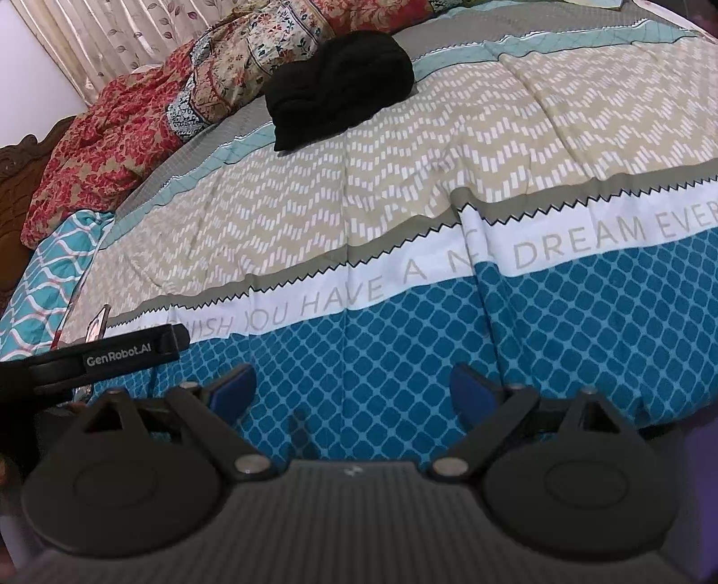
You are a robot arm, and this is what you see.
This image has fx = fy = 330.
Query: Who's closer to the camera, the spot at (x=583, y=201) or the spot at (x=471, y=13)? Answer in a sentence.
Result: The spot at (x=583, y=201) is closest.
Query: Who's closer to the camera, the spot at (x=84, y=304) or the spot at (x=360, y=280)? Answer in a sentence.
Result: The spot at (x=360, y=280) is closest.
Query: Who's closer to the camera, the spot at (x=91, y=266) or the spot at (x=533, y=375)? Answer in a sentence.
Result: The spot at (x=533, y=375) is closest.
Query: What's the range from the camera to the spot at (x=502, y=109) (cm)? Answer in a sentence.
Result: The camera is 25.1 cm from the spot at (x=502, y=109).
